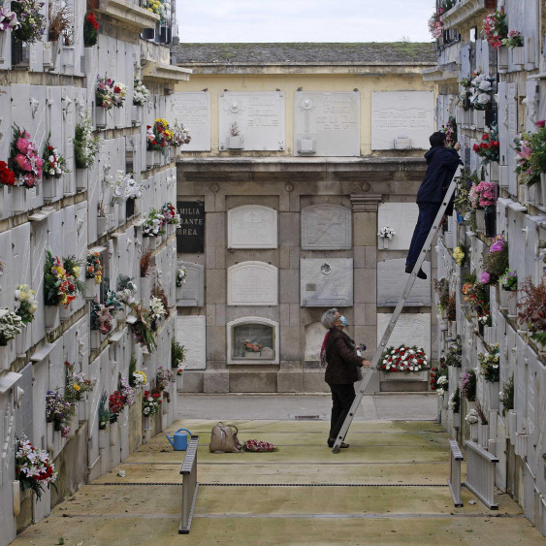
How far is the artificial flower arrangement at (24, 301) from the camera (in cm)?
1205.5
